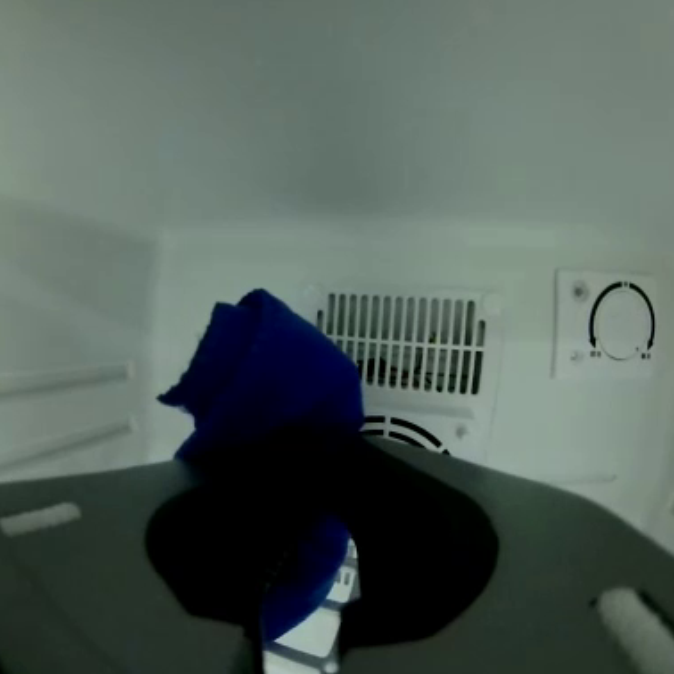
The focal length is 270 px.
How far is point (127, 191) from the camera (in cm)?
10.5
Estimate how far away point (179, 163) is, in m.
0.086
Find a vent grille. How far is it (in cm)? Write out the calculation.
Pixel: (403, 341)
Endpoints: (398, 390), (402, 297)
Size in the image = √((402 − 398)² + (390 − 297)²) = 93 px
Real size ≈ 4.6 cm
Depth = focal length × real size ÷ size in the image = 270 × 4.6 ÷ 93 = 13.4 cm
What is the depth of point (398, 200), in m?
0.111
